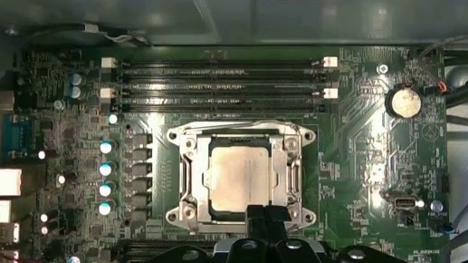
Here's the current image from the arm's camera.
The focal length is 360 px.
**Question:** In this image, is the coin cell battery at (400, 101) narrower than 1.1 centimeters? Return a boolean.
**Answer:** False

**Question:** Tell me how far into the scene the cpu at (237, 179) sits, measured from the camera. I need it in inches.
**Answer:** 9.6 inches

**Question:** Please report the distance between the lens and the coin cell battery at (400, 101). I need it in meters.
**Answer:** 0.247 meters

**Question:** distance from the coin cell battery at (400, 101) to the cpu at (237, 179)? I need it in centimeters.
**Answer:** 12.5 centimeters

